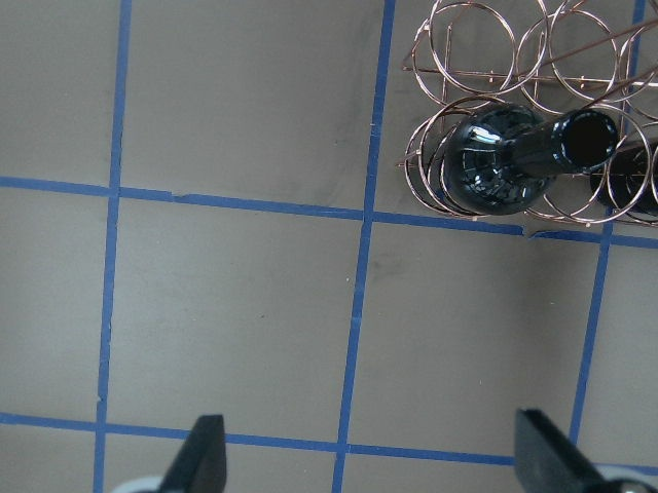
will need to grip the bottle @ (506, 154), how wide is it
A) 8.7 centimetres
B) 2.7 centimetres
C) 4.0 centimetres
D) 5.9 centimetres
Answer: D)
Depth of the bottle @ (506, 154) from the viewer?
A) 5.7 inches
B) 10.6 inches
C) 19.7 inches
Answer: B)
